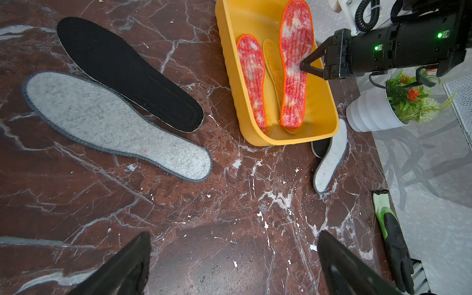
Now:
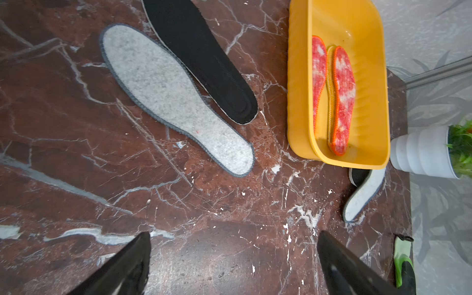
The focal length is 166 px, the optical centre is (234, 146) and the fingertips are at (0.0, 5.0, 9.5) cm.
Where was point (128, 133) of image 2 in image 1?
[73, 171]
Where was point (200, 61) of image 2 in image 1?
[134, 85]
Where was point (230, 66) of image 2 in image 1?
[167, 82]
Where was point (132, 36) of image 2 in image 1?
[58, 80]
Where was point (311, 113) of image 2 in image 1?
[248, 104]
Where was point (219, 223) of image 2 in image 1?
[190, 231]
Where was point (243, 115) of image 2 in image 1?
[190, 123]
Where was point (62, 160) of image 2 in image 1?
[5, 216]
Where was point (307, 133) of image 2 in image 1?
[251, 125]
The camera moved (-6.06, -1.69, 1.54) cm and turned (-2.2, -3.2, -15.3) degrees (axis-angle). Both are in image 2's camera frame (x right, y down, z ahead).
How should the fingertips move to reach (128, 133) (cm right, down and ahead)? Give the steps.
Same point in image 1: (73, 171)
Lens distortion: small
Without the rotation = (73, 171) rotated by (2.2, 3.2, 15.3) degrees = (90, 124)
Shift in x = 90 − 128 = -38 px
Pixels from centre = 90 − 234 = -144 px
Depth = (focal length × move right − pixels from centre × move ahead) ÷ shift = (166 × (-6.06) − (-144) × 1.54) ÷ (-38) = (-1005.96 − (-221.76)) ÷ (-38) = -784.2 ÷ (-38) = 20.6 cm
Right of the camera ≈ -13.3 cm
Down from the camera ≈ -1.6 cm
From the fingertips = (right, down, depth) − fingertips = (-13.3, -1.6, 20.6) − (0.0, 5.0, 9.5) = (-13.3, -6.6, 11.1) cm
Would closing now pinch that exact spot? no
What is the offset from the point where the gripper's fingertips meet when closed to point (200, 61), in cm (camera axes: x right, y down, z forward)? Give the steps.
Same point in image 1: (134, 85)
Lens distortion: small
Without the rotation = (134, 85) rotated by (2.2, 3.2, 15.3) degrees = (164, 57)
Shift in x = 164 − 200 = -36 px
Pixels from centre = 164 − 234 = -70 px
Depth = (focal length × move right − pixels from centre × move ahead) ÷ shift = (166 × (-6.06) − (-70) × 1.54) ÷ (-36) = (-1005.96 − (-107.8)) ÷ (-36) = -898.16 ÷ (-36) = 24.9 cm
Right of the camera ≈ -5.3 cm
Down from the camera ≈ -12.0 cm
From the fingertips = (right, down, depth) − fingertips = (-5.3, -12.0, 24.9) − (0.0, 5.0, 9.5) = (-5.3, -17.0, 15.4) cm
Would closing now pinch that exact spot? no
